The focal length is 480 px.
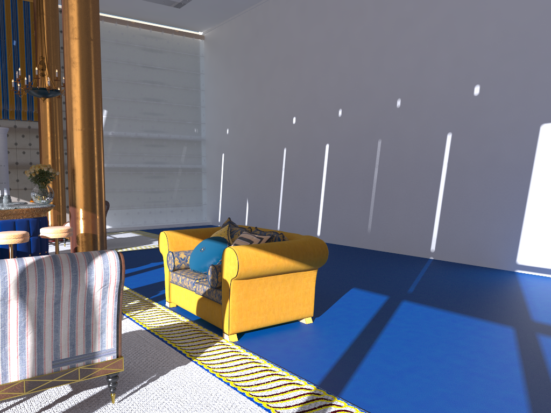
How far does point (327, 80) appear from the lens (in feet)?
33.4

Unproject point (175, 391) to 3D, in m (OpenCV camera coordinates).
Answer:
(-0.72, 1.18, 3.13)

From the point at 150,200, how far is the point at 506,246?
9797 millimetres

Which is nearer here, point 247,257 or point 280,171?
point 247,257

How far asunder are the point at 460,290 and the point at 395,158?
3482 millimetres

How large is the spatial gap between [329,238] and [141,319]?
613 cm

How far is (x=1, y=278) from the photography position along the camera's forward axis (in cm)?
240

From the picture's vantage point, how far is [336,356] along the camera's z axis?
377 centimetres

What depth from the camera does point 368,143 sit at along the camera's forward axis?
30.6ft

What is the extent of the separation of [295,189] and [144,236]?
3852 millimetres

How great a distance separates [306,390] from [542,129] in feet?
18.0

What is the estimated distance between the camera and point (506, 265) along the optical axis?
7208 mm

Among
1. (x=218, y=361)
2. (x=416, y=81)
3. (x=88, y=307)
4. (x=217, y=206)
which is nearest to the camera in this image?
(x=88, y=307)

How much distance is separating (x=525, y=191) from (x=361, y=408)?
525 cm

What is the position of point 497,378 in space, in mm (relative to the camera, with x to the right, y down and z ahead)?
(1480, 1166, 3337)

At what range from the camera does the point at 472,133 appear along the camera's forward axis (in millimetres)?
7562

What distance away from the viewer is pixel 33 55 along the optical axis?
11763 mm

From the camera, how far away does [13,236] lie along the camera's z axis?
555cm

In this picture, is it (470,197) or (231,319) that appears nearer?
(231,319)

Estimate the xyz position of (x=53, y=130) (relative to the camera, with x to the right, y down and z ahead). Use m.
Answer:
(-5.17, -1.80, 10.63)

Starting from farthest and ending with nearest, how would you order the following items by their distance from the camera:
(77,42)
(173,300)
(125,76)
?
1. (125,76)
2. (77,42)
3. (173,300)

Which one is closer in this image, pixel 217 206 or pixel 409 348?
pixel 409 348

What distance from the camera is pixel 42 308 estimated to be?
8.44 feet
